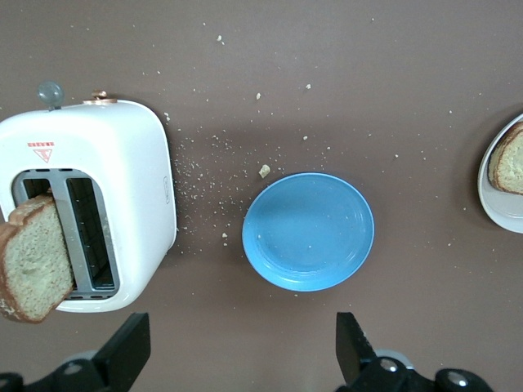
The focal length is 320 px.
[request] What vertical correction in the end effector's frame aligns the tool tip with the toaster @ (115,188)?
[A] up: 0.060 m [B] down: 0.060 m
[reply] A
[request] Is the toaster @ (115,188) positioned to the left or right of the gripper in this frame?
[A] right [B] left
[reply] B
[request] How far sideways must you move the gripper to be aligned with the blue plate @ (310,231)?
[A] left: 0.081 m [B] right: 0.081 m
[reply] B
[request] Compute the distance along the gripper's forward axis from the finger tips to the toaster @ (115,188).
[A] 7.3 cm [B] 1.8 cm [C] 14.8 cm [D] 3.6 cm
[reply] C
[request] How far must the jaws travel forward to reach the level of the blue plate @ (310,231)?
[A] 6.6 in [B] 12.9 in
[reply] B
